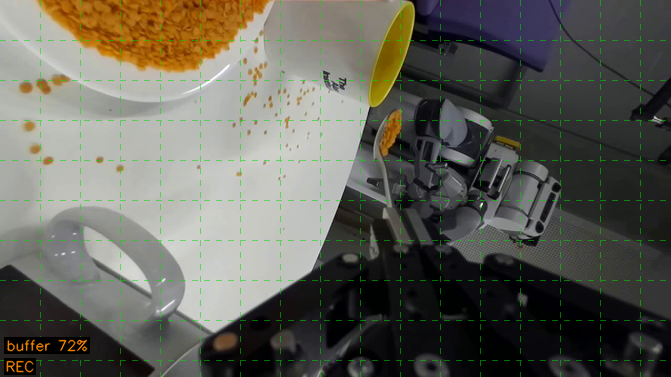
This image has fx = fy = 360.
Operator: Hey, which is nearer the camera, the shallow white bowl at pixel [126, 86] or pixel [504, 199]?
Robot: shallow white bowl at pixel [126, 86]
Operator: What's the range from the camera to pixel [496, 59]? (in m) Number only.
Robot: 2.40
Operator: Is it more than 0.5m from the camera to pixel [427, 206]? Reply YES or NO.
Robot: YES
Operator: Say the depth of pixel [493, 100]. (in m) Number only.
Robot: 2.45
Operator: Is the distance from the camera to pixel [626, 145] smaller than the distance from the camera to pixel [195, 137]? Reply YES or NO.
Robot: NO
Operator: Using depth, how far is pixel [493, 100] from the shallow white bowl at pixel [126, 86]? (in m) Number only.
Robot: 2.64
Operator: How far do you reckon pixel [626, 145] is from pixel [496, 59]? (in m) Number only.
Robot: 0.98
